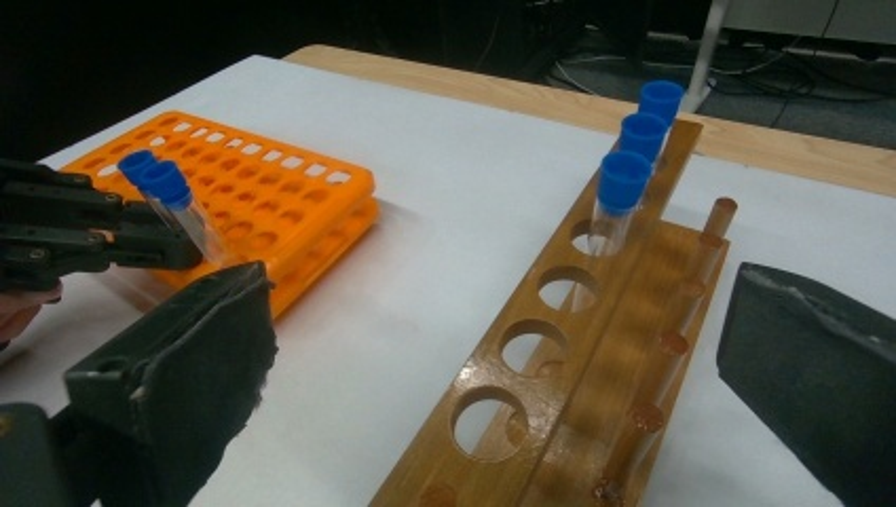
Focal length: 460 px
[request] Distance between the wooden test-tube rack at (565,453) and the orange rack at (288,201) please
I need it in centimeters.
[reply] Approximately 21.5cm.
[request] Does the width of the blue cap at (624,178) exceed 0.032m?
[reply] No
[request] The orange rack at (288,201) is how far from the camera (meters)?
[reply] 0.292m from the camera.
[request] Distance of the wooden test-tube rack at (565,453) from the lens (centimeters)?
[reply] About 19.7cm.
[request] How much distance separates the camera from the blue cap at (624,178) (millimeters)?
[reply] Around 158mm.
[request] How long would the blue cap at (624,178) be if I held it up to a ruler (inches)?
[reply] Best guess, 0.8in.
